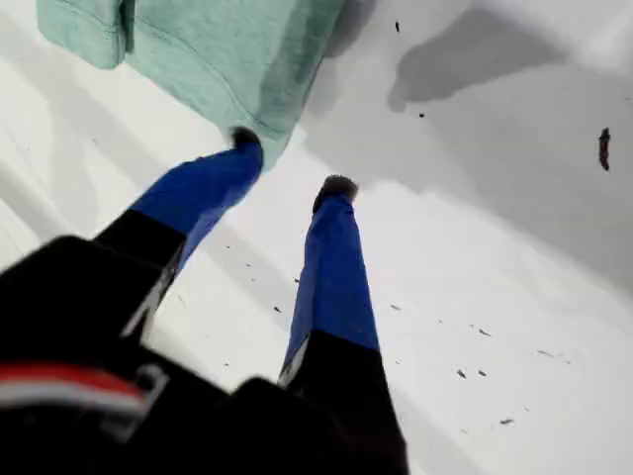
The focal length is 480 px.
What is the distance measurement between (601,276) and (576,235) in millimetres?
17

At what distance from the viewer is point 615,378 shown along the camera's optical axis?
180 millimetres

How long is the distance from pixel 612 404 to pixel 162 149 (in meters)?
0.246

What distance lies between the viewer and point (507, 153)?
161 millimetres

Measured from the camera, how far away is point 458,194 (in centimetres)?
17.9

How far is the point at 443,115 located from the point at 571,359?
0.105 m

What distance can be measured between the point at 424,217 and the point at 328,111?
57 millimetres

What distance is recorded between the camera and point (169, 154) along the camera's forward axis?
274 mm

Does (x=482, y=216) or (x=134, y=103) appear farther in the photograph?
(x=134, y=103)

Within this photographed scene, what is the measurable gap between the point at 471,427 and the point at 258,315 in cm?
13.6

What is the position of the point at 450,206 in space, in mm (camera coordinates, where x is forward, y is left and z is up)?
(184, -52, 12)

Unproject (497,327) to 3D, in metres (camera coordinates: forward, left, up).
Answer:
(0.199, -0.075, -0.036)

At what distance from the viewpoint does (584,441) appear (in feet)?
0.666

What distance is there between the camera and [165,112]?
10.13 inches

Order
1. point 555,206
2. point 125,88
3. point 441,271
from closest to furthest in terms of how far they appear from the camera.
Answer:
1. point 555,206
2. point 441,271
3. point 125,88

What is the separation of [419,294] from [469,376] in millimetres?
45

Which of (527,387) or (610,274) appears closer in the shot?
(610,274)

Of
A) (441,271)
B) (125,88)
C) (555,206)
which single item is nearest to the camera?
(555,206)

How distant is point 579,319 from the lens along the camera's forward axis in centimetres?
17.6

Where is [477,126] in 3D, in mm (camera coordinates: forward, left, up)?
(162, -54, 37)

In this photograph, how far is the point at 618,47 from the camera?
129mm

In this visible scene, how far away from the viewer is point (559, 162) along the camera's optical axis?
6.01 inches

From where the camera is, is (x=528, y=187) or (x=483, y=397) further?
(x=483, y=397)
